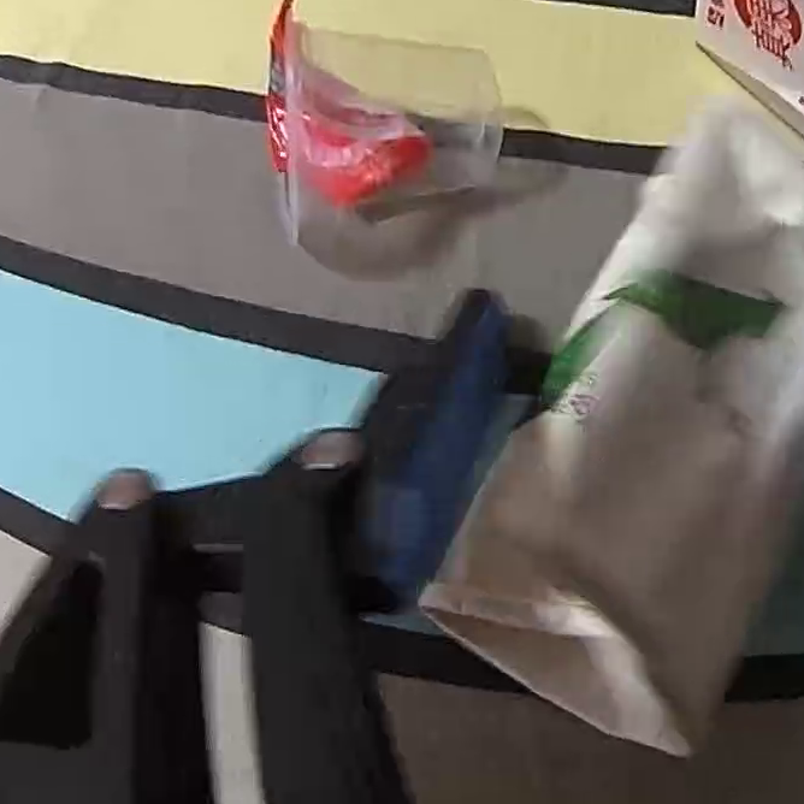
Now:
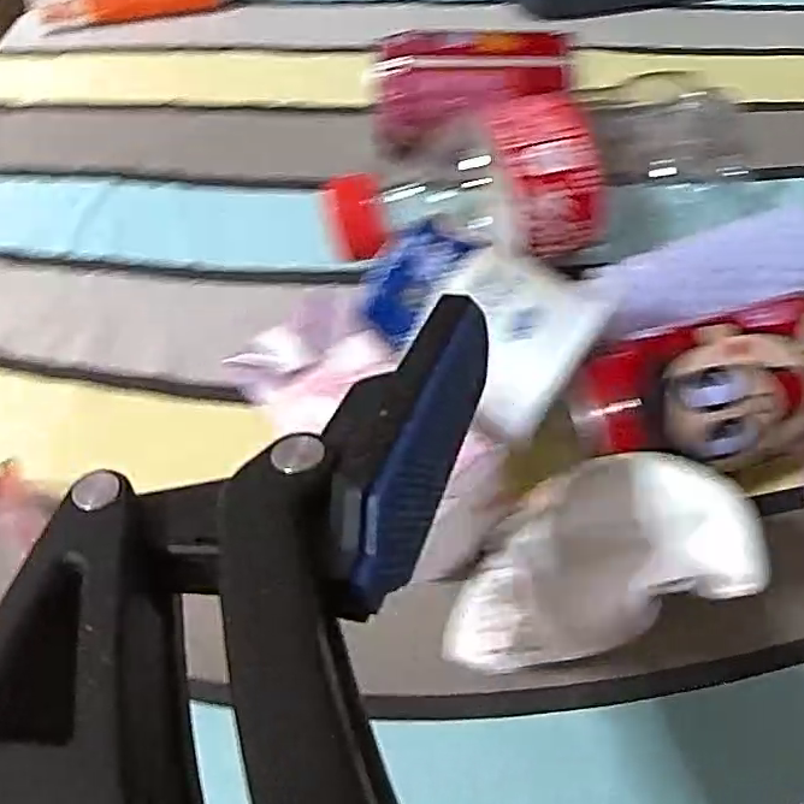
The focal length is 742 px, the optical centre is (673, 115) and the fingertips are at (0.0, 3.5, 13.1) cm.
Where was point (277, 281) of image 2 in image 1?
out of view
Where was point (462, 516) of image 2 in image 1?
out of view
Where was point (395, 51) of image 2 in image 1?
out of view
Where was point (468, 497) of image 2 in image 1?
out of view
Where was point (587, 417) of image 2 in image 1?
out of view
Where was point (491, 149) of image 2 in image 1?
out of view
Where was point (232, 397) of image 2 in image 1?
[608, 0]
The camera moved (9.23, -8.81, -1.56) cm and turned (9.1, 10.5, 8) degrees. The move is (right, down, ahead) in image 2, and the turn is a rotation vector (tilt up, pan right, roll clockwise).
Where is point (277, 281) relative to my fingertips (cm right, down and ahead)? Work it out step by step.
Match in image 1: out of view, so can't triangulate
Estimated depth ≈ 24.1 cm
Right of the camera ≈ -14.6 cm
Down from the camera ≈ 6.1 cm
Offset = (right, down, depth) - fingertips = (-14.6, 6.1, 24.1) - (0.0, 3.5, 13.1) = (-14.6, 2.6, 11.0) cm
Would the fingertips close on that exact spot? no
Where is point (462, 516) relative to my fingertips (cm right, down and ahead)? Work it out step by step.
Match in image 1: out of view, so can't triangulate
Estimated depth ≈ 15.5 cm
Right of the camera ≈ -5.1 cm
Down from the camera ≈ 9.7 cm
Offset = (right, down, depth) - fingertips = (-5.1, 9.7, 15.5) - (0.0, 3.5, 13.1) = (-5.1, 6.2, 2.4) cm
Would the fingertips close on that exact spot? no
